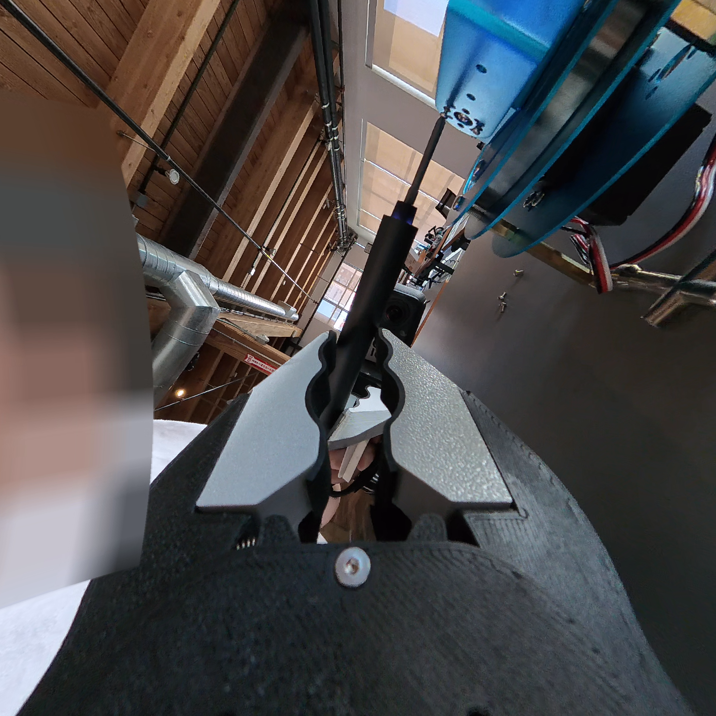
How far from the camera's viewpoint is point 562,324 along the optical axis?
0.150 m

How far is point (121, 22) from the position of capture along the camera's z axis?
6.348 feet

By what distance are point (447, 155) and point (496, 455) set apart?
599.8 centimetres

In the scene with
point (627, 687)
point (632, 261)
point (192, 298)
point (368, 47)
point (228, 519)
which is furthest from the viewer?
point (368, 47)

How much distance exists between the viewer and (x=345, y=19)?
12.040 feet

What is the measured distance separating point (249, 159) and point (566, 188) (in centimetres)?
485.4

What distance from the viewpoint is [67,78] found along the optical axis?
5.994 feet

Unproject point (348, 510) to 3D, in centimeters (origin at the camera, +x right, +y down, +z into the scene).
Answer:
(-11.4, 183.3, 361.4)

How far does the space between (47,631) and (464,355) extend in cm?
32.9

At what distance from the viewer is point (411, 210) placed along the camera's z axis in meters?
0.126

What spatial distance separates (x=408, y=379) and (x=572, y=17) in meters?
0.093

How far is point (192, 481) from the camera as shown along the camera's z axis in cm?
6.8

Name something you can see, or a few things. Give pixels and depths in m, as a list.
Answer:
- blue block (488, 69): 0.079 m
- dark grey tabletop (581, 426): 0.110 m
- metal cross key (674, 300): 0.092 m
- handle (381, 275): 0.130 m

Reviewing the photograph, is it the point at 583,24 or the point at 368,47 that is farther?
the point at 368,47

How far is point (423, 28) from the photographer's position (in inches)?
134.69

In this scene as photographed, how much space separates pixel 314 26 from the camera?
298.6 cm

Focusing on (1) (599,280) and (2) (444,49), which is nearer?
(2) (444,49)

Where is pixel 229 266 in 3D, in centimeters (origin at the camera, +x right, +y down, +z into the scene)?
(-178.4, -128.0, 418.4)
